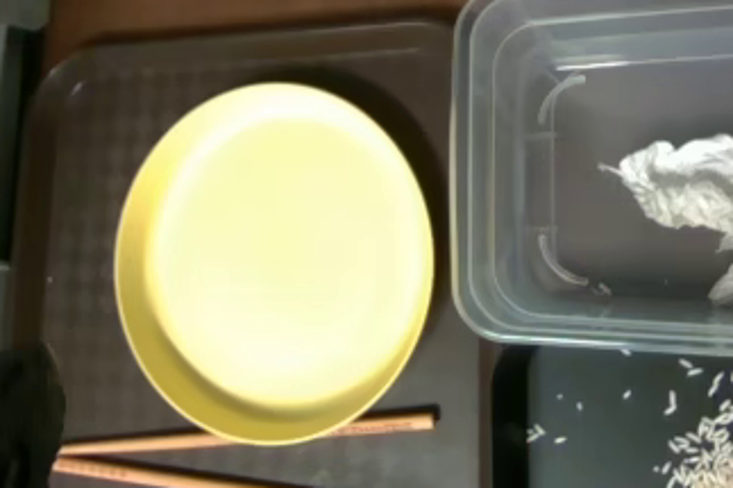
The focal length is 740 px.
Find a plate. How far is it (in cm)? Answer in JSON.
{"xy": [273, 246], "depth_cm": 40.4}
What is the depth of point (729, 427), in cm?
32.3
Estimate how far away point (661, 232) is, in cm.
34.2
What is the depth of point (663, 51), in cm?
34.3
